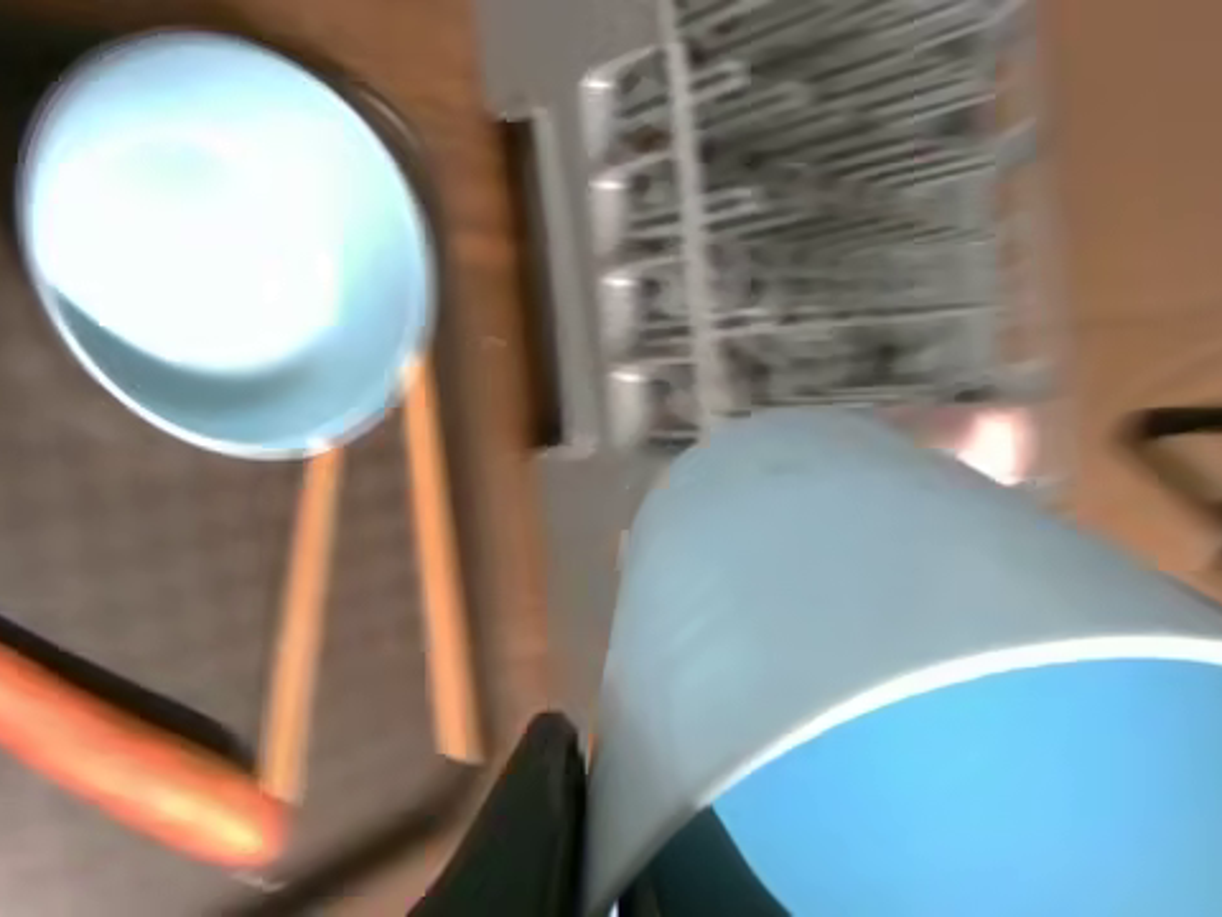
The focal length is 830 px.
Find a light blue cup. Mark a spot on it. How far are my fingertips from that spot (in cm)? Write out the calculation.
Where the fingertips would meet: at (585, 753), depth ≈ 9.5 cm
Light blue cup: at (227, 250), depth ≈ 27.9 cm
Forward = object depth − fingertip depth = 27.9 − 9.5 = 18.4 cm
Right of the fingertips ≈ -12.3 cm
Down from the fingertips ≈ -10.5 cm
Total distance = √(forward² + right² + down²) = √(18.4² + (-12.3)² + (-10.5)²) = 24.5 cm
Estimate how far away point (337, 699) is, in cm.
31.2
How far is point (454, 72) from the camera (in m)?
0.357
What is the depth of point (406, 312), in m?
0.281
